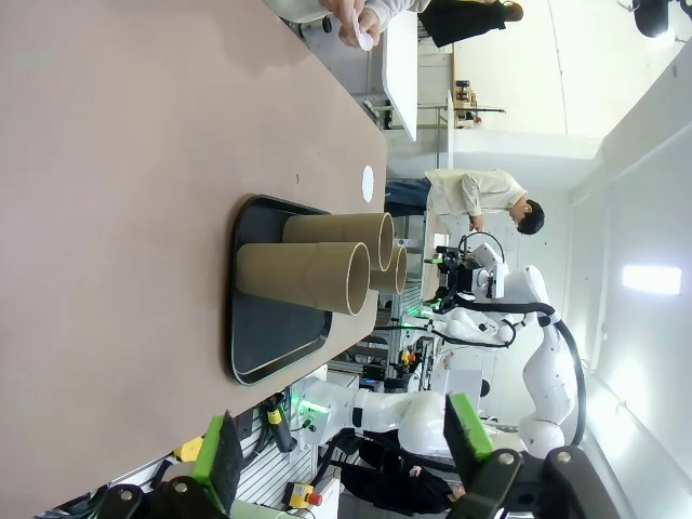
The point at [637, 388] is at a depth of 8.1 ft.
From the camera's viewpoint, the closer of the point at [601, 240] and the point at [636, 323] is the point at [636, 323].
The estimated distance from the point at [601, 240] to the point at [636, 323] is 3.7 ft.
